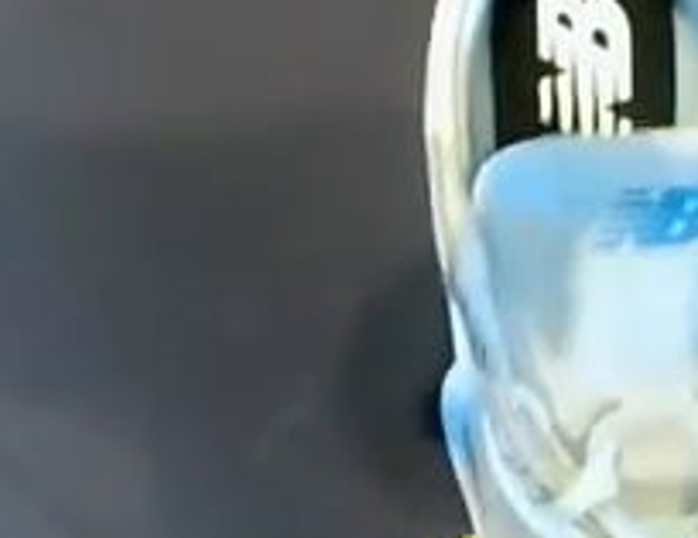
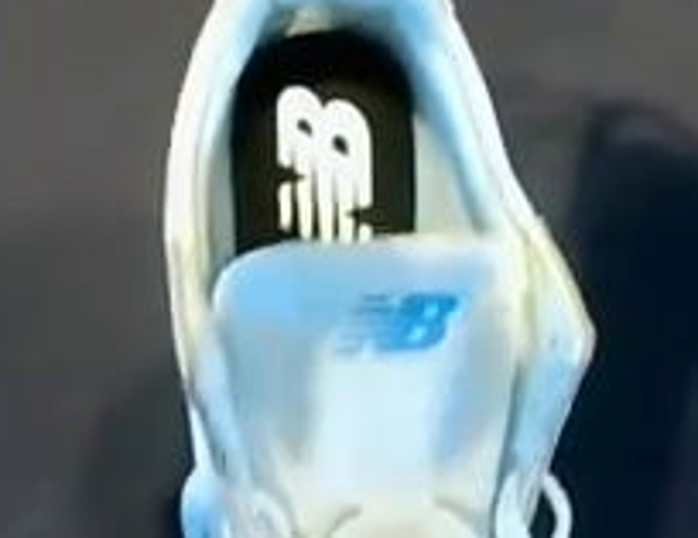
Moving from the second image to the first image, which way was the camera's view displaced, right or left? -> left
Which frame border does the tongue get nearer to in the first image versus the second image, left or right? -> right
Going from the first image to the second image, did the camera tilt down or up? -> up
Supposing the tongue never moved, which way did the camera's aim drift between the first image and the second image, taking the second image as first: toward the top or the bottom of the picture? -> the bottom
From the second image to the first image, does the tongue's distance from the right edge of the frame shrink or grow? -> shrink
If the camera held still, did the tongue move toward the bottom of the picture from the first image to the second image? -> yes
